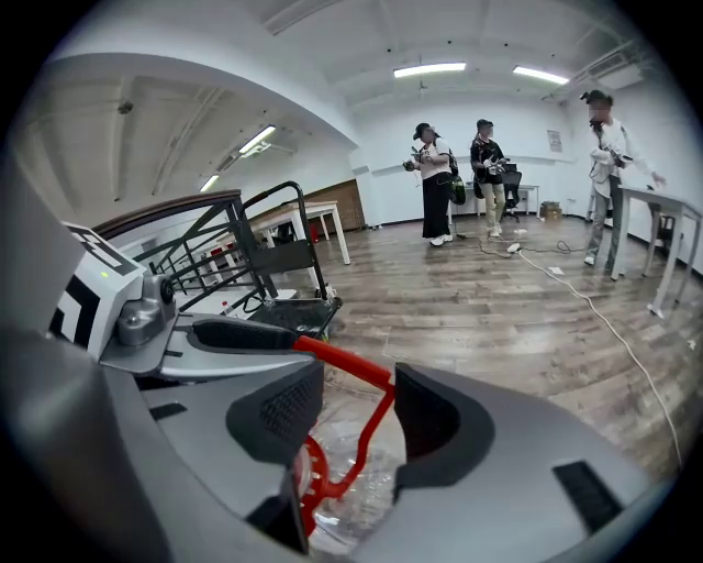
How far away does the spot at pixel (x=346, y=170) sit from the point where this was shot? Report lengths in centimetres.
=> Approximately 390.1cm.
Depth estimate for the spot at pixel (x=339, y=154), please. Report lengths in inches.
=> Approximately 146.8in.
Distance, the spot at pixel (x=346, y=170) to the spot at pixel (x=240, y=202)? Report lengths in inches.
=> Approximately 147.8in.
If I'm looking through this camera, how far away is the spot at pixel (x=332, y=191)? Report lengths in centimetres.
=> Approximately 431.5cm.
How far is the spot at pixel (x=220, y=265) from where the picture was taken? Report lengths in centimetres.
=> Approximately 507.2cm.
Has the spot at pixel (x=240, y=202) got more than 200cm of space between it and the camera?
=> No.
